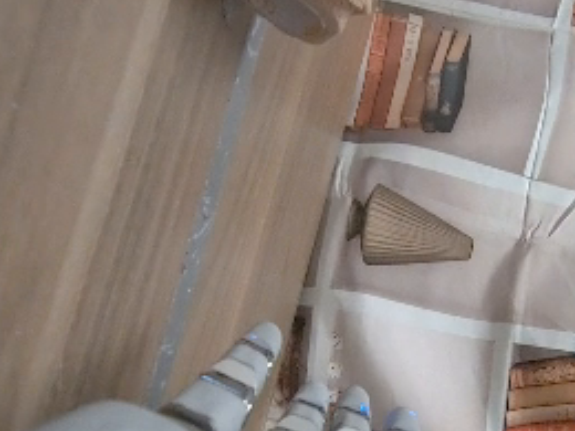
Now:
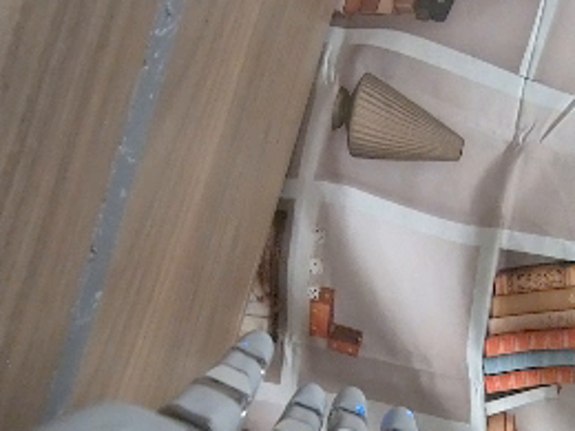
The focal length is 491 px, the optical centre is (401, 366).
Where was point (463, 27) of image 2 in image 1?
[469, 136]
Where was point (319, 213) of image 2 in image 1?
[336, 320]
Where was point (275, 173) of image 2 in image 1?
[295, 282]
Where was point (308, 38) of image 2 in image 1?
[324, 153]
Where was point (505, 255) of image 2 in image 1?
[519, 349]
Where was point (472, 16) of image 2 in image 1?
[476, 125]
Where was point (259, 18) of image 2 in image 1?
[281, 171]
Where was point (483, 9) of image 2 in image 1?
[487, 119]
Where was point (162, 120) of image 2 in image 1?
[197, 302]
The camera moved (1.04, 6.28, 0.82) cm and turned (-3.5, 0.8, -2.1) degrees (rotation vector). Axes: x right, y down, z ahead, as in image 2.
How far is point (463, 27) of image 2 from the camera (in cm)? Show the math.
Match in image 1: (469, 136)
Lens distortion: small, but non-square pixels can throw off triangulation
Depth ≈ 49.1 cm
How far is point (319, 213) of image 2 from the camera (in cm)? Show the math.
Match in image 1: (336, 320)
Lens distortion: small, but non-square pixels can throw off triangulation
Depth ≈ 48.2 cm
